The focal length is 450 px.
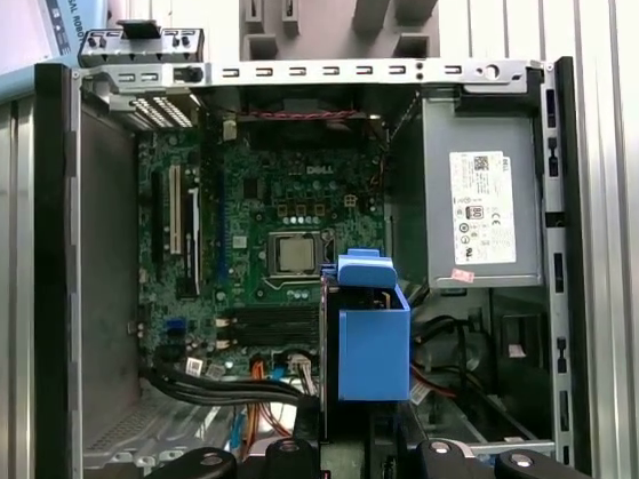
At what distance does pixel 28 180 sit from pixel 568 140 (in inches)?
19.50

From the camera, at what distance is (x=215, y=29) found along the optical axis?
47.1 cm

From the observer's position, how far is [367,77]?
0.969 ft

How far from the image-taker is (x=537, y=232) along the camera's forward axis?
30.7cm

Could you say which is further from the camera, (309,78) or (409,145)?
(409,145)

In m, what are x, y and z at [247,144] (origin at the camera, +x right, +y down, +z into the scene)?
(-0.071, -0.094, 0.450)

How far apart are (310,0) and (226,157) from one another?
0.186 m

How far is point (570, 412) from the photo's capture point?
11.57 inches

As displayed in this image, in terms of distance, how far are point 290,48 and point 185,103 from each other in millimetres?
152

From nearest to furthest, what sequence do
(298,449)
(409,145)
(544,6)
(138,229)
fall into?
(298,449) → (409,145) → (138,229) → (544,6)

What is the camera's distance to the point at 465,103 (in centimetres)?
30.3

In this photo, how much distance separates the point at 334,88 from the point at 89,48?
0.189m

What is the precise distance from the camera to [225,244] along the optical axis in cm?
44.6

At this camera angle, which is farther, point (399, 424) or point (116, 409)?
point (116, 409)

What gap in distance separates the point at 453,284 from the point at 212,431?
220 mm

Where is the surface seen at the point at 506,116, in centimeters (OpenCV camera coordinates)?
(13.1, -8.6, 31.1)

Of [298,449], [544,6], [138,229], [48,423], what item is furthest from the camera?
[544,6]

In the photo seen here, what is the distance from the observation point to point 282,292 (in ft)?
1.456

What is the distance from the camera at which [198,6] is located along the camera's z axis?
1.546 ft

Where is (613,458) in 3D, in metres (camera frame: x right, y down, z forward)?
(0.306, 0.229, 0.461)

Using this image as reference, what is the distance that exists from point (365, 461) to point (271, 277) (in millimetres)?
320

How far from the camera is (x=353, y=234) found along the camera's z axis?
0.447 metres

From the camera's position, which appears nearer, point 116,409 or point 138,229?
point 116,409
